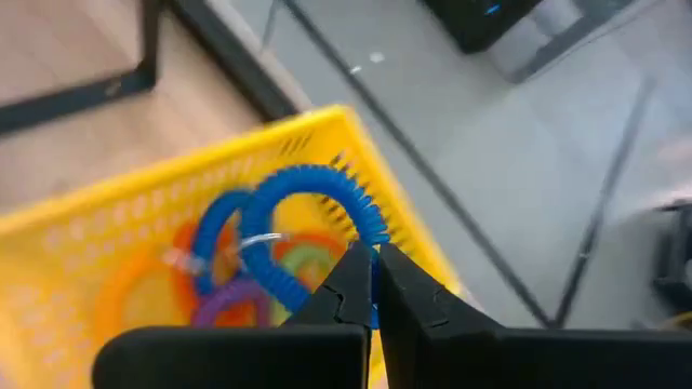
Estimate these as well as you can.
the surface at (612, 179) z-depth ... 7 ft
distance from camera to the surface at (541, 271) ... 5 ft
the yellow bin at (130, 259) to the surface at (541, 271) straight line ... 6 ft
the surface at (655, 252) to the surface at (673, 166) straight line ... 4 ft
depth at the surface at (673, 166) ... 9 ft
